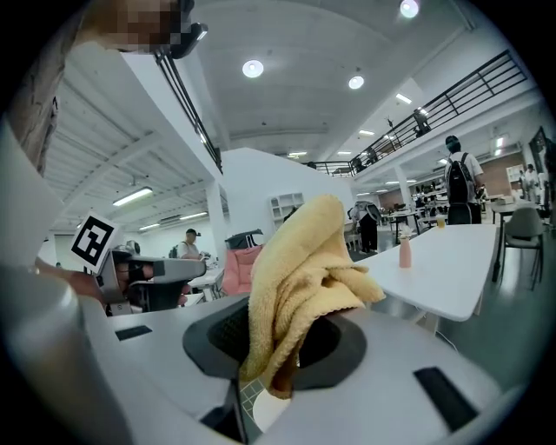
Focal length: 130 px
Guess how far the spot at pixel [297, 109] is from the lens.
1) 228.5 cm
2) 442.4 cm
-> 2) 442.4 cm
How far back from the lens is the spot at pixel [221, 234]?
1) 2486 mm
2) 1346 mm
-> 1) 2486 mm
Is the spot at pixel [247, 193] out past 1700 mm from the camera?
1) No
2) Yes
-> 2) Yes
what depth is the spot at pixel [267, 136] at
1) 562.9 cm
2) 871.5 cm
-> 1) 562.9 cm
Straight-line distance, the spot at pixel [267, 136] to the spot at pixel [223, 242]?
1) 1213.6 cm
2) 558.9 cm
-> 2) 558.9 cm
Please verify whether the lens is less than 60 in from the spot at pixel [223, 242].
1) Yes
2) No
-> 2) No
